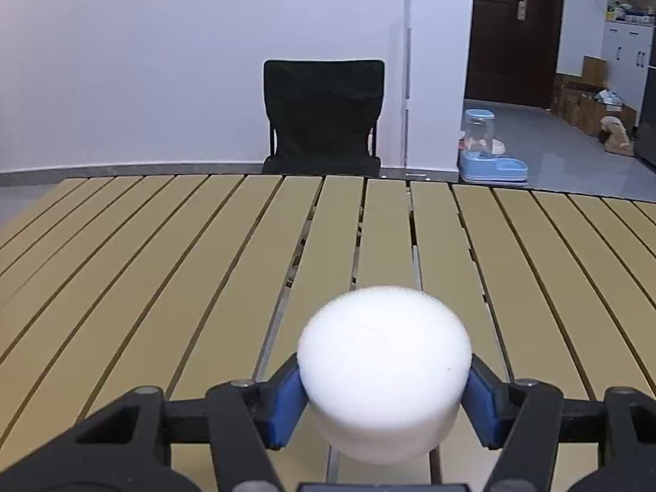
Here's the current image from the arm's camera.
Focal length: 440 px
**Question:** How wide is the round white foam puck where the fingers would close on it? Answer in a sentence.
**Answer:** Side to side, the width of the round white foam puck is about 50 mm.

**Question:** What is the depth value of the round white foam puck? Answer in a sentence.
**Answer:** The estimated depth of the round white foam puck from the camera is 117 mm.

